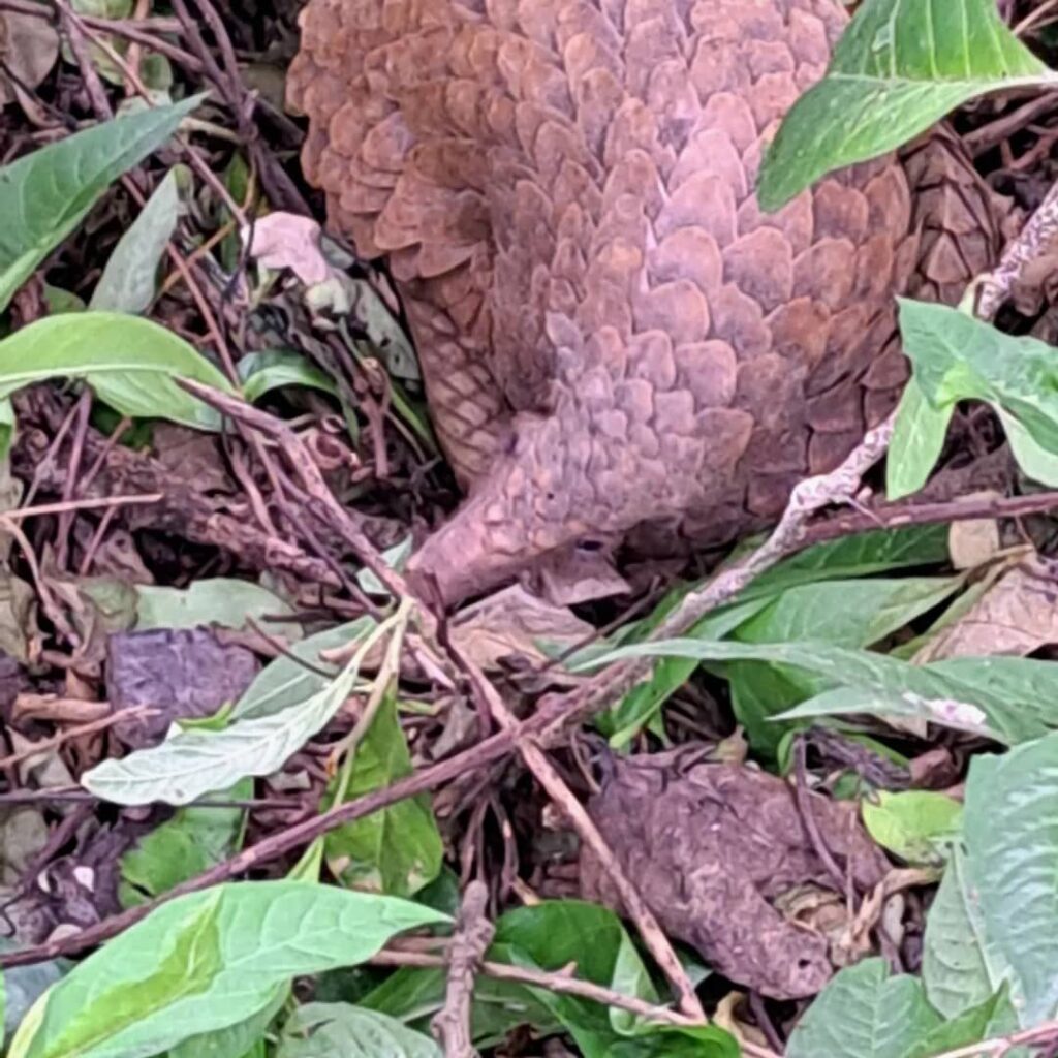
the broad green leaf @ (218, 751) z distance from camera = 819 mm
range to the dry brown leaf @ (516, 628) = 903 mm
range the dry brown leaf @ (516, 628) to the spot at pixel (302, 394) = 132 mm
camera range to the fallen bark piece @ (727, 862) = 842 mm
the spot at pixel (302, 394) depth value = 968 mm
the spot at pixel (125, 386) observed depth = 878 mm
